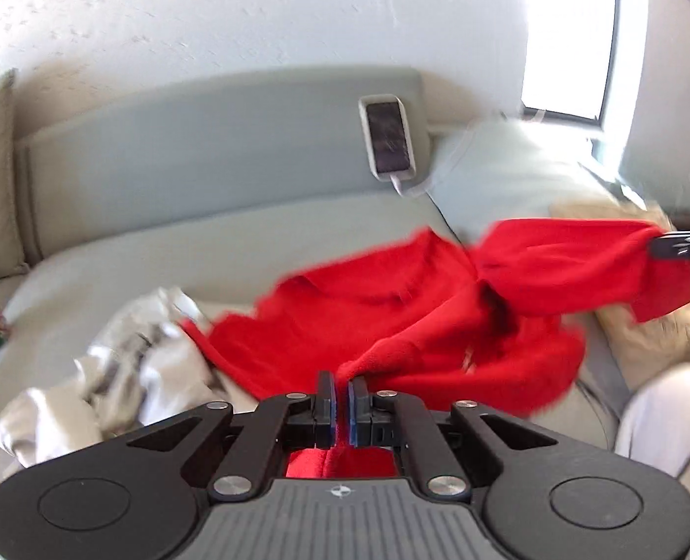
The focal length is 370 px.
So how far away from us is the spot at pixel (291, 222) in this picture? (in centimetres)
I'd estimate 60.5 cm.
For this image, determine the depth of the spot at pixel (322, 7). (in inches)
Its depth is about 24.4 in.
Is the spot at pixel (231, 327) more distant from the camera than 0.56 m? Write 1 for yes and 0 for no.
0
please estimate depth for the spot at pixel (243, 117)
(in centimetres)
The depth is 62.5 cm.
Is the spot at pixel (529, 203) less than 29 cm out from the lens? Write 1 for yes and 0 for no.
0
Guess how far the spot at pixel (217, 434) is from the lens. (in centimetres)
Roughly 7.8 cm.
